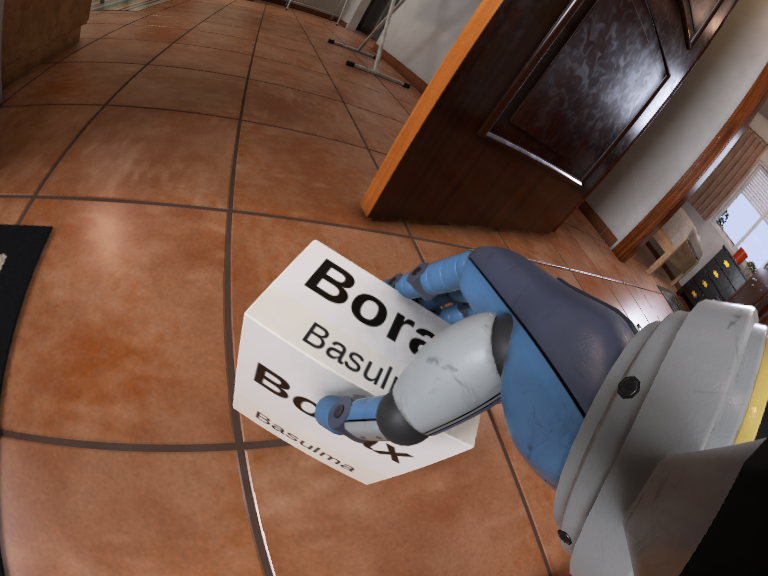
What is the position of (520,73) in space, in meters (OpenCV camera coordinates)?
(0.209, -0.328, 0.397)

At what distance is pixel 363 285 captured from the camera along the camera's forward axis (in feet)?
0.51

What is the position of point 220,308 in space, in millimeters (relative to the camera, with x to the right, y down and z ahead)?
(-178, 22, 328)

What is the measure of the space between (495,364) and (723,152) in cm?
205.3

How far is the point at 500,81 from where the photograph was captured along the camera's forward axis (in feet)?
1.32

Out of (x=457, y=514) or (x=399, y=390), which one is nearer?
(x=399, y=390)

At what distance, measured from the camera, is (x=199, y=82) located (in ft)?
2.09

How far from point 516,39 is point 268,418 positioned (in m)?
0.53

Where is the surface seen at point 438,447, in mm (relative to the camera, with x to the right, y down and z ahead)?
(24, 71, 133)

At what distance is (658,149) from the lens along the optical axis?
49.24 inches

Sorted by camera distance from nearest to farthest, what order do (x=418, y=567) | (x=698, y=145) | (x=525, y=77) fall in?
1. (x=418, y=567)
2. (x=525, y=77)
3. (x=698, y=145)

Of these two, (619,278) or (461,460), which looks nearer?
(461,460)

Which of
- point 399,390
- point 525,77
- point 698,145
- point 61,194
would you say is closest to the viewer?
point 399,390

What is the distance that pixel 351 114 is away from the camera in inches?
34.84

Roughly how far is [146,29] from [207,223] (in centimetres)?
129.1

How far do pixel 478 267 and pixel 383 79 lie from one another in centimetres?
174.9

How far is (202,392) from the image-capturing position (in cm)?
26.4

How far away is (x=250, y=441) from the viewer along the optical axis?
0.26 meters

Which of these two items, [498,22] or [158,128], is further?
[158,128]

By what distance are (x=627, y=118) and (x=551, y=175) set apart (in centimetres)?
28.9

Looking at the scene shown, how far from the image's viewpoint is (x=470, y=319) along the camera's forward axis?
8.4 centimetres

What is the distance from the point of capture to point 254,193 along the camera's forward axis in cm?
46.9

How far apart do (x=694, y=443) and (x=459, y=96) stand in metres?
0.48
